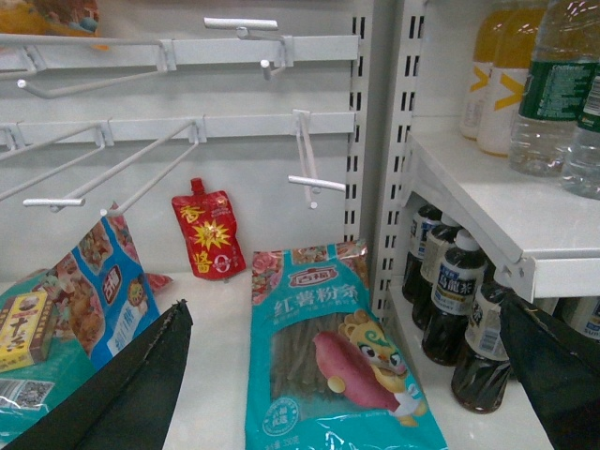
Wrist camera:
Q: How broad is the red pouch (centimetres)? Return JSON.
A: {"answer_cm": 9}
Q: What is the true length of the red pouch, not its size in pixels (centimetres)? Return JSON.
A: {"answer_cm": 18}
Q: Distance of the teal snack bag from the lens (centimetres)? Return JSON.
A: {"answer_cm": 43}
